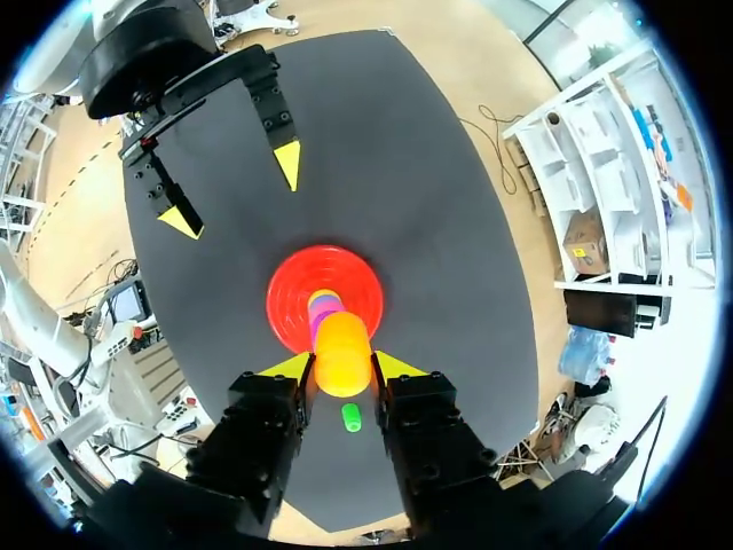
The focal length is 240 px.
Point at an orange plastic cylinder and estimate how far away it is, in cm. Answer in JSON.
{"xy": [341, 369], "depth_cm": 9.2}
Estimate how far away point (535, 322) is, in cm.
124.5
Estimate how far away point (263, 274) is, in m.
0.35
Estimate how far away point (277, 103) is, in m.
0.13
